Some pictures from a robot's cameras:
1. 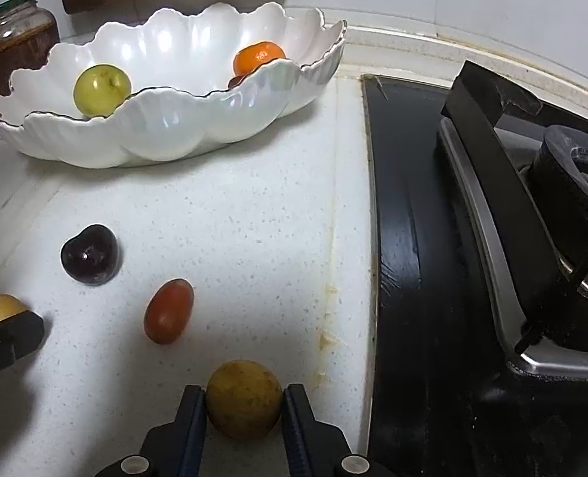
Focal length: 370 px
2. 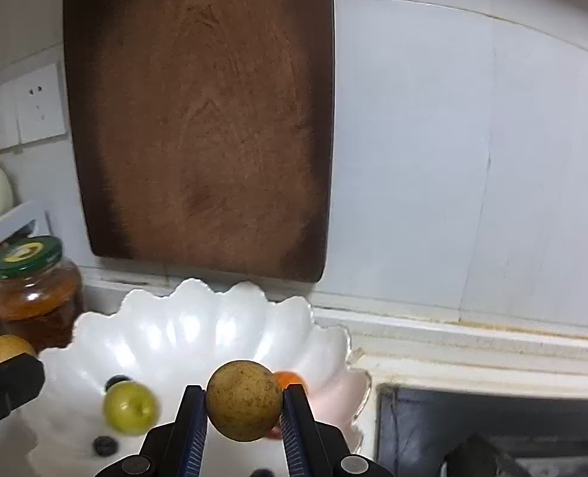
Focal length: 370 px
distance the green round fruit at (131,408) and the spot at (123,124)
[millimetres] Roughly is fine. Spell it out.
two hundred sixty millimetres
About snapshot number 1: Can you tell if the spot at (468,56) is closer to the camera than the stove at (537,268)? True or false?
false
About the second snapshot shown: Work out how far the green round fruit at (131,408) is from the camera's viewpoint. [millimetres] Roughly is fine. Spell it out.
two hundred forty-eight millimetres
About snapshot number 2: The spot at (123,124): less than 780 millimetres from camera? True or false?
true
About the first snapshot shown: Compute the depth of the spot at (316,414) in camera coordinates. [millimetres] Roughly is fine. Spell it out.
one hundred twenty millimetres
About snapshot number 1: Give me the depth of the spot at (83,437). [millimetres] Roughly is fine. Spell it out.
one hundred seven millimetres
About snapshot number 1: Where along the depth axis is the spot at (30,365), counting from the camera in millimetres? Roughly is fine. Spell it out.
one hundred twenty-six millimetres
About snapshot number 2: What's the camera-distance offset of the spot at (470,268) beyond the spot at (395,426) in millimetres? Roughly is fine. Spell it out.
fifty-four millimetres
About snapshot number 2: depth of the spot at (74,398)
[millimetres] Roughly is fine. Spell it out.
two hundred sixty-four millimetres
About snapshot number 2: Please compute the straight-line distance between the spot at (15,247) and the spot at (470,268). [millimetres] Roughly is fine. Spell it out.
four hundred sixty-nine millimetres
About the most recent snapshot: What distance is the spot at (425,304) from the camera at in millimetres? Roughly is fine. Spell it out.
three hundred seventy-two millimetres
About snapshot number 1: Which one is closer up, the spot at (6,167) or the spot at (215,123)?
the spot at (215,123)
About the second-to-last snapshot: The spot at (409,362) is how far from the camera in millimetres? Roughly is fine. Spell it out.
one hundred thirty-one millimetres
